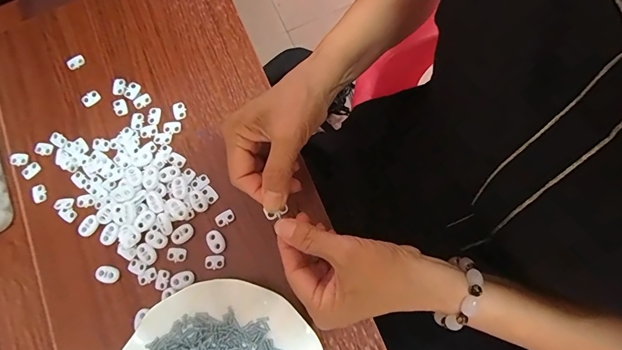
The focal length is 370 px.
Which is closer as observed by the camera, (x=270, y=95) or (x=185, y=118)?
(x=270, y=95)

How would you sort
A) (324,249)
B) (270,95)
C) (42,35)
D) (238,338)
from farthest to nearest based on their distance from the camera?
(42,35) → (238,338) → (270,95) → (324,249)

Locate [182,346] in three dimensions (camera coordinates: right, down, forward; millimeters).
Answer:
(-115, 153, 329)

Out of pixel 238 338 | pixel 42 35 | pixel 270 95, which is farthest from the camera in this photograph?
pixel 42 35

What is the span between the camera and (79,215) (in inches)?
14.76

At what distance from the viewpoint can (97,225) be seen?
36.8 cm

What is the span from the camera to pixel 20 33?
1.402 ft

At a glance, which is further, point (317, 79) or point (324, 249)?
point (317, 79)

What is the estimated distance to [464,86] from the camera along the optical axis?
396mm

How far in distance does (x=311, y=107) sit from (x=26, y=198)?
0.322 m

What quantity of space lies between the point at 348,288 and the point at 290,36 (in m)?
0.857

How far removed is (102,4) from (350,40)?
0.310m

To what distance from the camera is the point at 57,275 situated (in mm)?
365

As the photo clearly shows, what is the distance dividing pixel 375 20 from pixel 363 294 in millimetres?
245

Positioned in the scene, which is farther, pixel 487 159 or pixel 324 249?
pixel 487 159

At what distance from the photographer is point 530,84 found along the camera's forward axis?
36.5 cm

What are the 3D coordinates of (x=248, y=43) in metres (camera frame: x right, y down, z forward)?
(-0.070, -0.146, 0.408)

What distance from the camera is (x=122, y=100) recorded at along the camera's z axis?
15.68 inches

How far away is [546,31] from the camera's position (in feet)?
1.157

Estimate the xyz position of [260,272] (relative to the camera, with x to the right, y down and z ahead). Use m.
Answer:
(-0.049, 0.093, 0.350)

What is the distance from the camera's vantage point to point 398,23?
356 mm

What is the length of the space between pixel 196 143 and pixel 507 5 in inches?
13.50

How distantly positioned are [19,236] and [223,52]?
0.285 m
